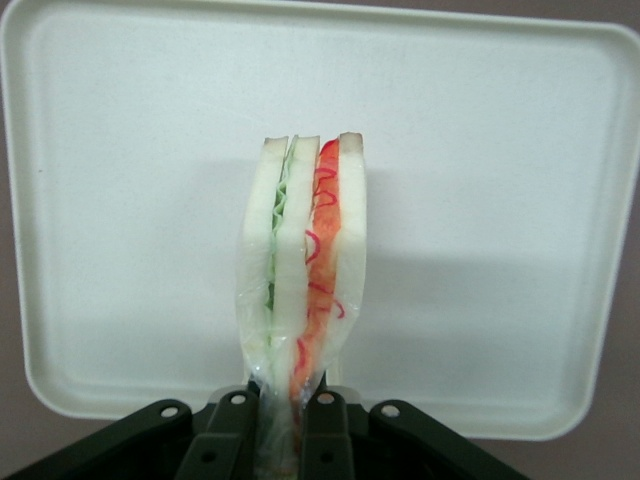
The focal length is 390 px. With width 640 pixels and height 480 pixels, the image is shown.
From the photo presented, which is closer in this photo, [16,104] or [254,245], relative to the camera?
[254,245]

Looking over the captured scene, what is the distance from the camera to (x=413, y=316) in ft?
0.844

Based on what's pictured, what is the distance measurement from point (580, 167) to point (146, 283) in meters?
0.287

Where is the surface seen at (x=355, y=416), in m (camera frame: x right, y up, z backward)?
(0.010, -0.051, -0.116)

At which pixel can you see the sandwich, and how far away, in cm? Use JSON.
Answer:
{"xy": [305, 251], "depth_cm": 12.2}

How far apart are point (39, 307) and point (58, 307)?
0.012m

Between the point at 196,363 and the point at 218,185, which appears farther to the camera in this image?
the point at 196,363

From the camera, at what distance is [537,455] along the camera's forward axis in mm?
275

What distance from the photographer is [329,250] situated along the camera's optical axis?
0.404 feet

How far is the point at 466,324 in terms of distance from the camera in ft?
0.846

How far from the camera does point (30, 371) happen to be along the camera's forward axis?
26.1 centimetres

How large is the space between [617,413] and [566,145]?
19.0 cm

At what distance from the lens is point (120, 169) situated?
24.2 centimetres

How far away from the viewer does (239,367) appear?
26.5 centimetres

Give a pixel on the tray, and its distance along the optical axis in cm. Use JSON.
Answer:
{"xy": [499, 150], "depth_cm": 23.8}

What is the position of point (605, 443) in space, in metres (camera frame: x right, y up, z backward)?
(0.200, -0.140, -0.273)

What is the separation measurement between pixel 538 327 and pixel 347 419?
20.2 cm

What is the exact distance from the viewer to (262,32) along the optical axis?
0.227m

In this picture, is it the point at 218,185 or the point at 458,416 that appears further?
the point at 458,416
